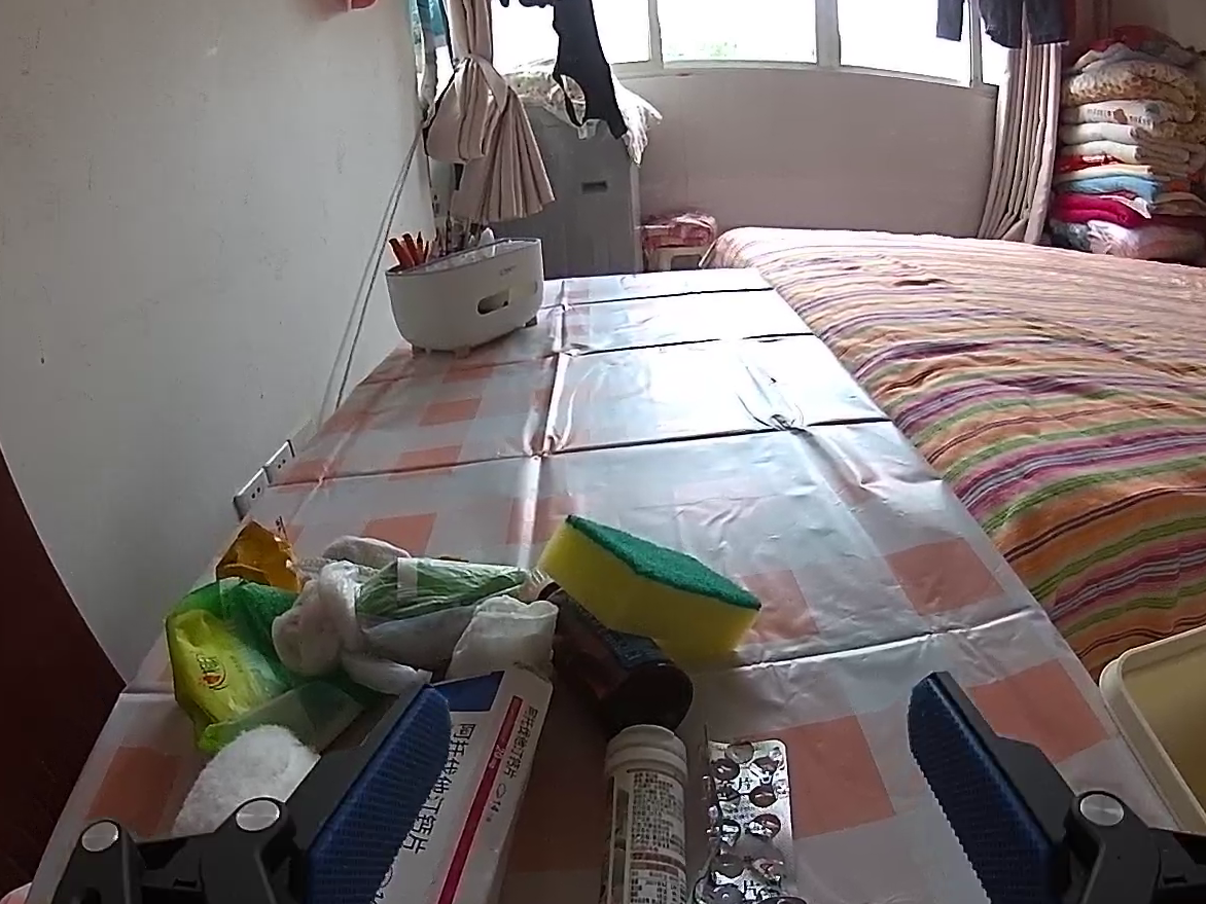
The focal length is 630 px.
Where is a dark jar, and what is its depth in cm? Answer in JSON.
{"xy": [624, 671], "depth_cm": 23.8}
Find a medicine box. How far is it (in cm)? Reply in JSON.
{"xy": [459, 825], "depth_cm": 17.6}
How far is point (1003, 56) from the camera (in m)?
2.106
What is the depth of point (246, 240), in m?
0.694
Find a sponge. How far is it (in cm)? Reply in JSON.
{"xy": [649, 588], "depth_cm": 24.8}
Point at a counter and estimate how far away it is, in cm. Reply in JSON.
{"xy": [680, 449], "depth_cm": 49.4}
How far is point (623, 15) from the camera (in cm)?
207.4
